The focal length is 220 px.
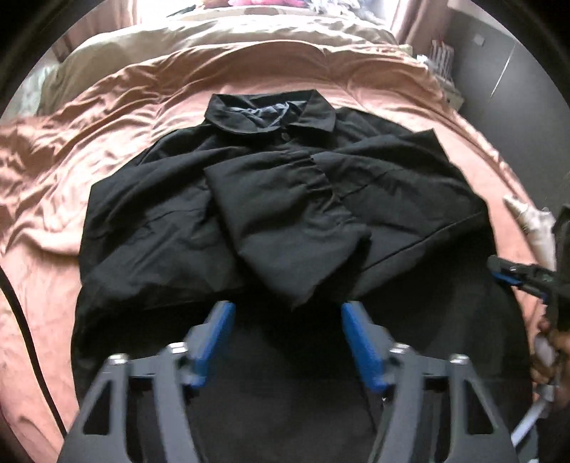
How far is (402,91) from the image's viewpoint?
0.400 metres

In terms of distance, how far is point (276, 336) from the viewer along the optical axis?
14.5 centimetres

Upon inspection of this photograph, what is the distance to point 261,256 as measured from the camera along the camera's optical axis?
0.137m

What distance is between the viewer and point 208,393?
11.9 cm

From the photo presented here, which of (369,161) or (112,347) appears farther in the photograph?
(369,161)

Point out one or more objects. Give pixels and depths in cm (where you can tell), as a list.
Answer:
- bed cover (89, 171)
- black shirt (285, 199): 15.6 cm

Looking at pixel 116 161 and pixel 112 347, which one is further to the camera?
pixel 116 161

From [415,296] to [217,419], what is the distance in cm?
18.2

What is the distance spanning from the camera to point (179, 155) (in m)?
0.221

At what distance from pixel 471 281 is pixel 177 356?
0.254m

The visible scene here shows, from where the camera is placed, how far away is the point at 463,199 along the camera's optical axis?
19.7cm

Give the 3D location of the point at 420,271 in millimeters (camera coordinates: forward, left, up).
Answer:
(174, -122, -23)

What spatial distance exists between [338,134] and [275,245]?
0.208 metres

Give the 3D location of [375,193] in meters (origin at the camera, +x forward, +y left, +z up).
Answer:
(0.192, -0.084, 0.050)

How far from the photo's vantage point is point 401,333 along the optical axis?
14.5cm

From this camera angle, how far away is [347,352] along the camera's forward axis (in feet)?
0.465

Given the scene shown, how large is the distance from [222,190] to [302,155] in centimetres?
7.6

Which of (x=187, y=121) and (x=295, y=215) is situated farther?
(x=187, y=121)
